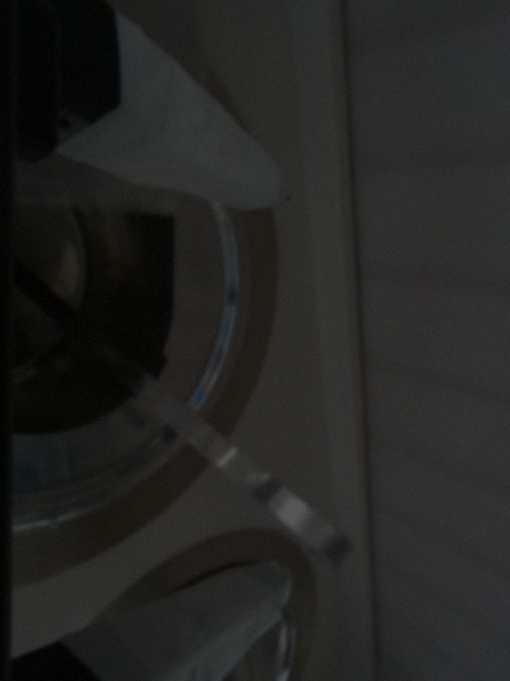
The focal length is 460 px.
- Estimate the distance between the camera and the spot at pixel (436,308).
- 33.6 centimetres.
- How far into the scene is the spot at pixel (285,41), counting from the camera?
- 30.6 centimetres.
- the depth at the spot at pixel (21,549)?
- 24.9 centimetres.
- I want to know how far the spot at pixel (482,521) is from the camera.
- 36.9 centimetres.
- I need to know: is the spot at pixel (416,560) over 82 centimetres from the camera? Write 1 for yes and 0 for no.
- 0
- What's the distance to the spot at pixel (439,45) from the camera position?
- 27.8 centimetres.
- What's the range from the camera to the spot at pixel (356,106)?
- 32.5 centimetres.
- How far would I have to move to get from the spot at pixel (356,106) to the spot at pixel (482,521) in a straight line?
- 33.2 centimetres.
